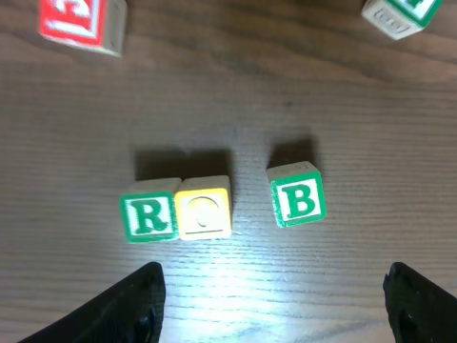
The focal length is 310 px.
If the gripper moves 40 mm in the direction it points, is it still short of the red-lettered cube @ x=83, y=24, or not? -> yes
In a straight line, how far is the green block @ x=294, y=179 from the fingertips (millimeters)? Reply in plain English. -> The green block @ x=294, y=179 sits 89 mm from the gripper's fingertips.
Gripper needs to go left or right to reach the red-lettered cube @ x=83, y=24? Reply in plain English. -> With the gripper as reference, the red-lettered cube @ x=83, y=24 sits to the left.
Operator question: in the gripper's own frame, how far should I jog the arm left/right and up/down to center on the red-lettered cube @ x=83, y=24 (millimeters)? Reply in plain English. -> To center the red-lettered cube @ x=83, y=24 on the tool axis, the gripper moves 92 mm left and 71 mm up.
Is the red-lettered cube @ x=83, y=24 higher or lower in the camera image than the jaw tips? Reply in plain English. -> The red-lettered cube @ x=83, y=24 is higher in the camera image.
